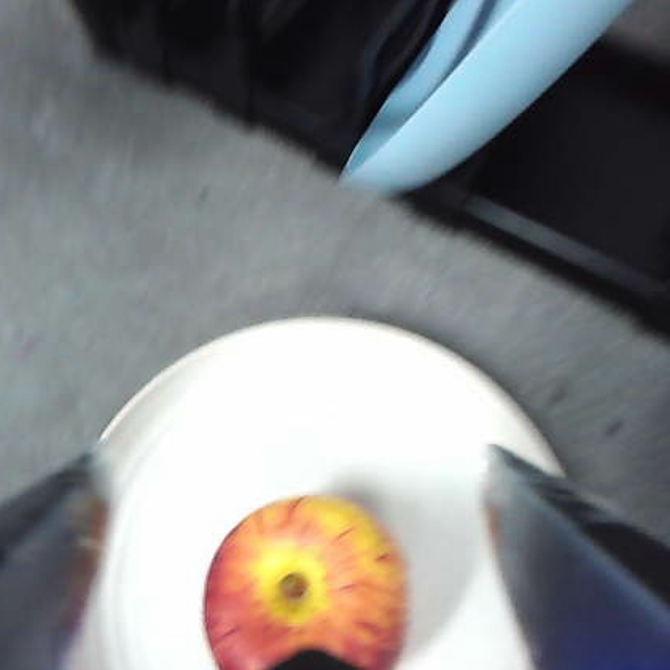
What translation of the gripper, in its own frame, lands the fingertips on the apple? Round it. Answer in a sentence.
Shift 0cm right, 8cm down and 7cm forward.
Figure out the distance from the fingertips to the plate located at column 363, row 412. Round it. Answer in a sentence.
The gap is 17cm.
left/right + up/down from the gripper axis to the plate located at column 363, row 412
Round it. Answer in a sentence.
Go 3cm right and 7cm down.
